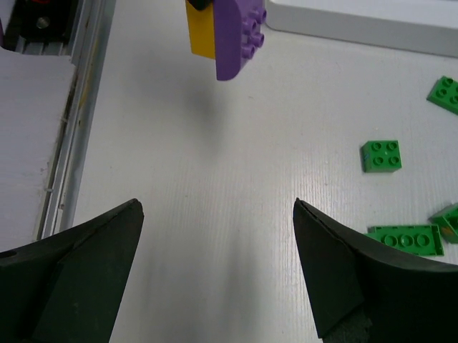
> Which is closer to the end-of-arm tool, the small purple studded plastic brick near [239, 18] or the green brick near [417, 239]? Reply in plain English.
The closer one is the small purple studded plastic brick.
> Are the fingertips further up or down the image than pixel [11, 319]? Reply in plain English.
In the image, the fingertips appear further up.
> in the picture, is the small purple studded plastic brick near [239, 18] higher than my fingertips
Yes.
